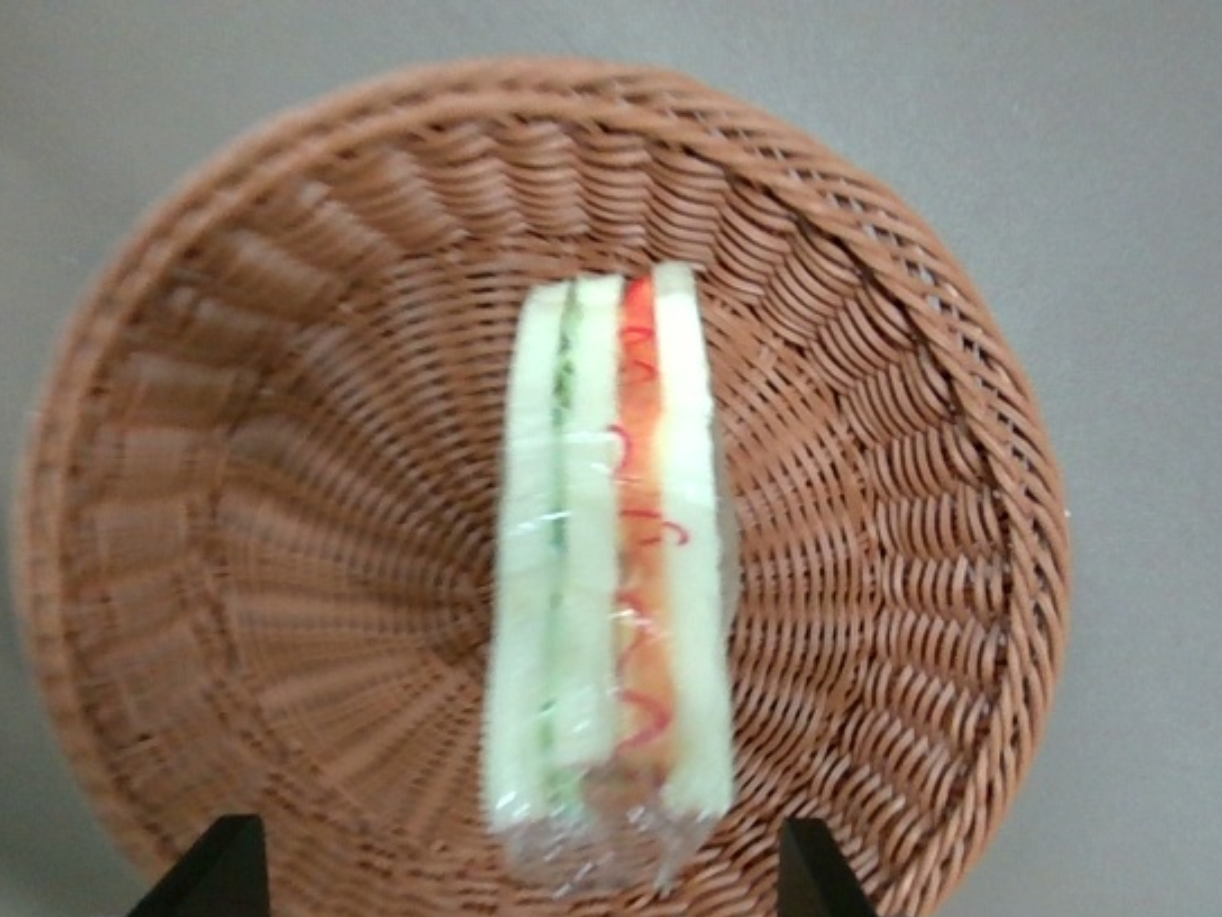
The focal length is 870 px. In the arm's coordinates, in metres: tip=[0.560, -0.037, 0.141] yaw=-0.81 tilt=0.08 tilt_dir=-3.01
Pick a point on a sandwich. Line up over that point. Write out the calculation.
Sandwich: pixel (612, 589)
Spot straight below the gripper: (532, 820)
Offset right in the image ≈ 0.015 m
Offset up in the image ≈ 0.039 m
Image right, in the arm's axes = (cos(yaw), sin(yaw)) = (cos(-0.81), sin(-0.81)) = (0.689, -0.724)
Image up, in the arm's axes = (-sin(yaw), cos(yaw)) = (0.724, 0.689)
Move = offset right · image right + offset up · image up = 0.015 · (0.689, -0.724) + 0.039 · (0.724, 0.689) = (0.039, 0.016) m
Goal = tip + move = (0.560, -0.037) + (0.039, 0.016) = (0.599, -0.021) m
Distance to move = √(0.039² + 0.016²) = 0.042 m
Lined up before the move (within 0.02 m)? 0.042 ≥ 0.02, so no
